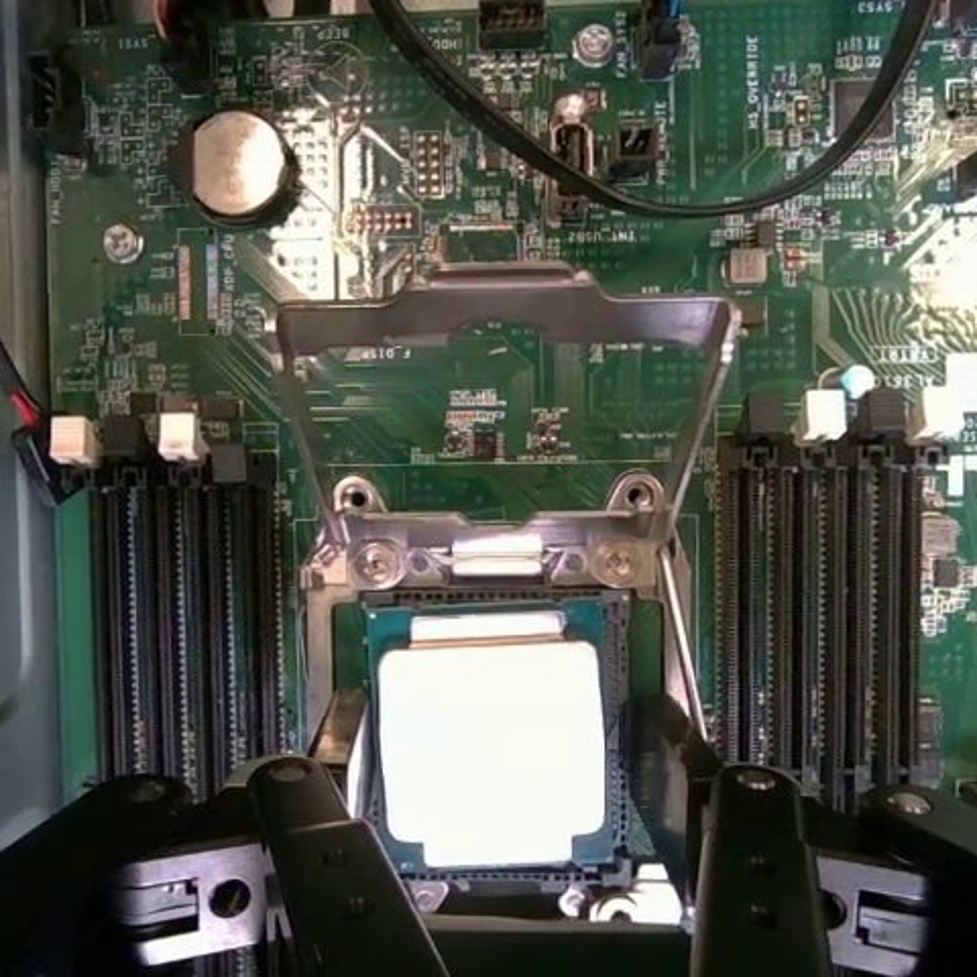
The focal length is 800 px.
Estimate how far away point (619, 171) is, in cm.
15.4
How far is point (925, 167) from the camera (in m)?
0.15
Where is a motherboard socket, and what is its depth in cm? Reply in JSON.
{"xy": [342, 613], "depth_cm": 16.1}
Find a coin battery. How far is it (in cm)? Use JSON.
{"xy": [239, 165], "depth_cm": 15.7}
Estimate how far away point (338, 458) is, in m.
0.16
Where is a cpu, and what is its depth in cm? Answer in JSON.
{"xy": [493, 750], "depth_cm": 15.4}
